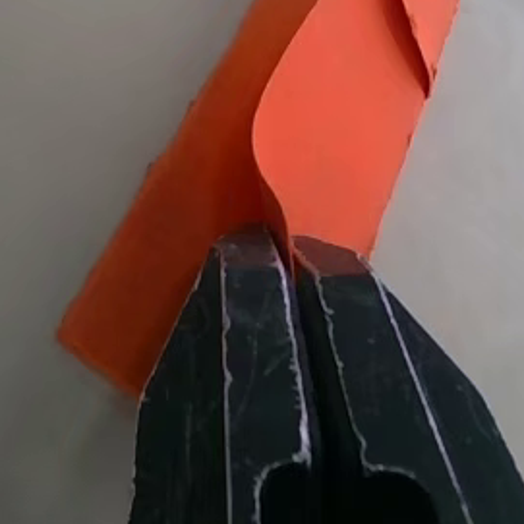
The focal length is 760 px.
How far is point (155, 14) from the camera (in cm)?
11.4
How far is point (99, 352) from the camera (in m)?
0.094
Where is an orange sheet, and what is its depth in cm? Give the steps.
Position in the image: (252, 167)
Edges: (191, 106), (379, 221)
Apparent size = sqrt((379 - 191)^2 + (221 - 106)^2) = 220 px
Physical size: about 3.5 cm
Distance = focal length * physical size / apparent size = 760 * 3.5 / 220 = 12.1 cm
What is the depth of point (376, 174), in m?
0.123
